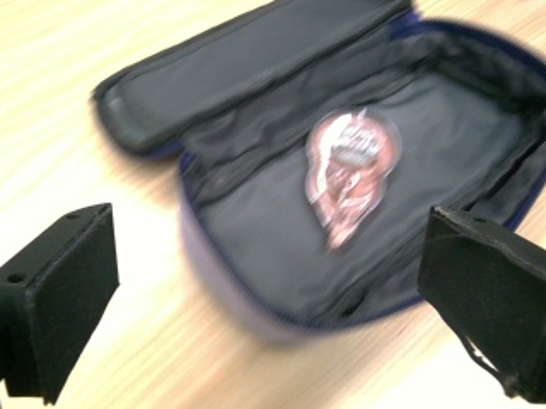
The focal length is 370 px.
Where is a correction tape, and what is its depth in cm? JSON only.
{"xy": [354, 140], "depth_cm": 23.2}
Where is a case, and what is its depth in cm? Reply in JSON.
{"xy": [224, 101], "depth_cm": 21.2}
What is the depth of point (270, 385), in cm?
18.0
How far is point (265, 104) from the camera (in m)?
0.224
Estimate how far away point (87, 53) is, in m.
0.295
